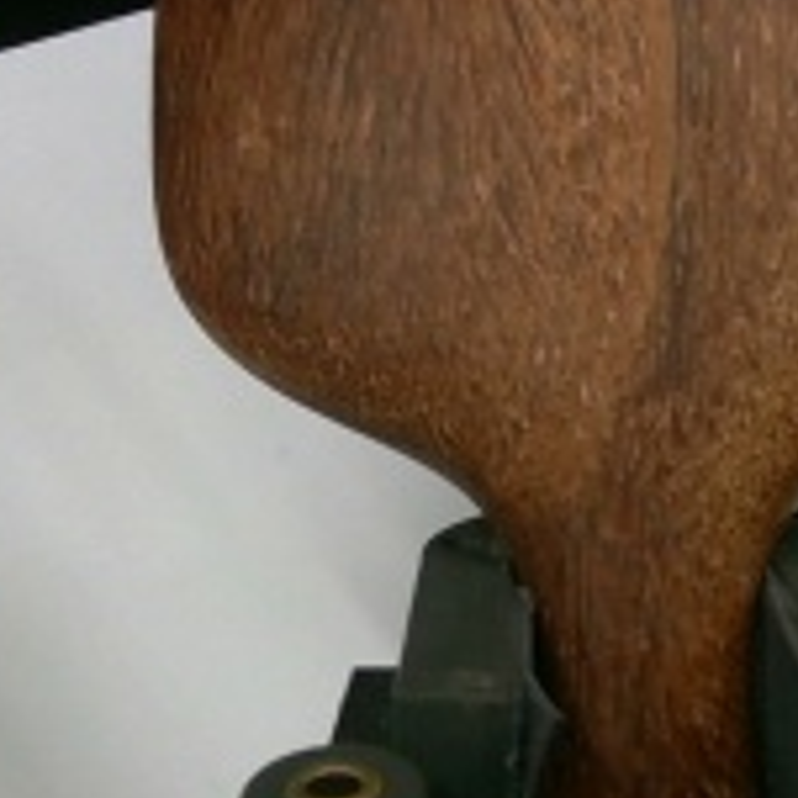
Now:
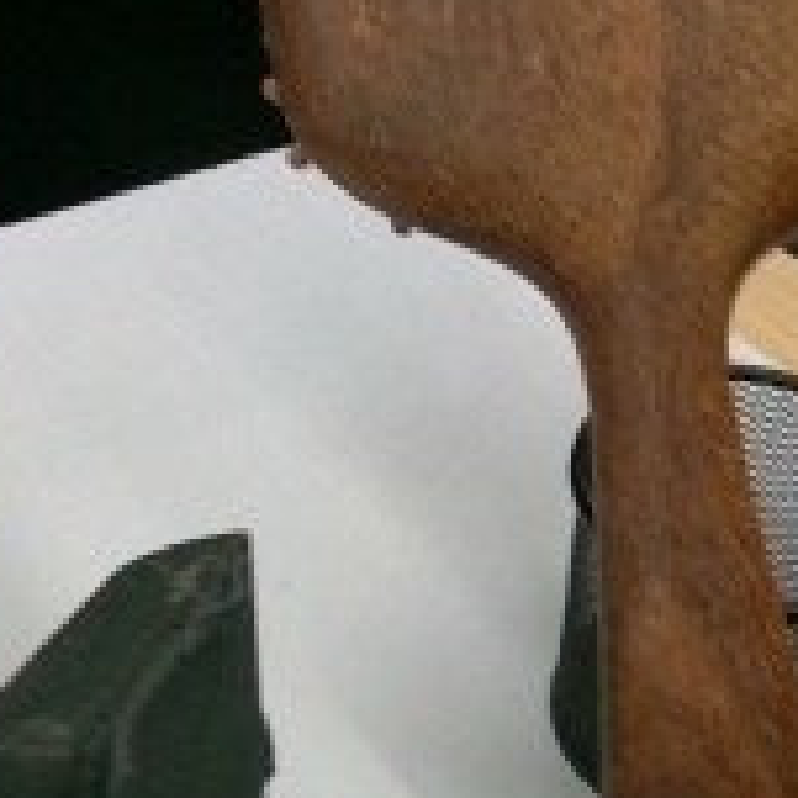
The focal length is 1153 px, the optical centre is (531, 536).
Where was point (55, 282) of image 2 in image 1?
[47, 118]
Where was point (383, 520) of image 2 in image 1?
hidden
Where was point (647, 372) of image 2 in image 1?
moved
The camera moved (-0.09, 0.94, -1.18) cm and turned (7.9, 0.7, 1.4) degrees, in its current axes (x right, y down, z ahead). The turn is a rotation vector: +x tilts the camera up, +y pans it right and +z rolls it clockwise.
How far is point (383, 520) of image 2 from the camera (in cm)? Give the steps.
In image 1: hidden, so can't triangulate
Estimated depth ≈ 39.6 cm
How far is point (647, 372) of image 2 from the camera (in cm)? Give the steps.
In image 1: it moved, so can't triangulate
Estimated depth ≈ 12.9 cm
